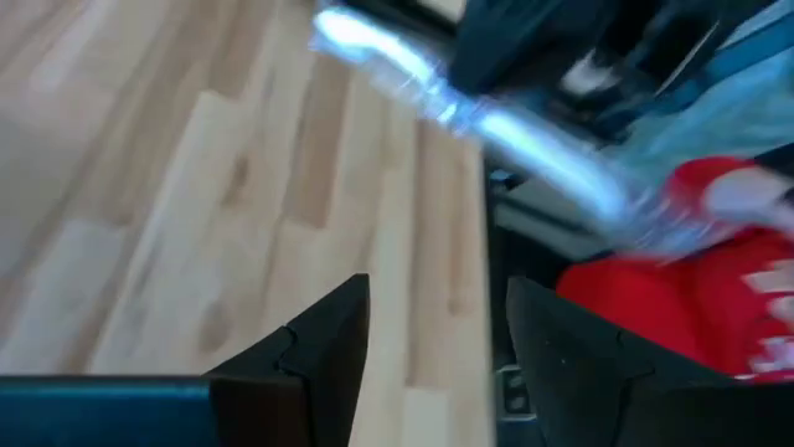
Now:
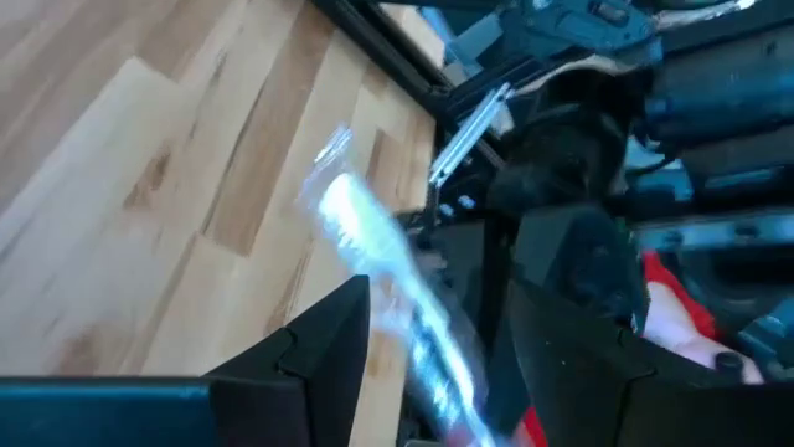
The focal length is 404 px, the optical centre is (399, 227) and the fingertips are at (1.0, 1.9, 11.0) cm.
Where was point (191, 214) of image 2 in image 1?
[273, 201]
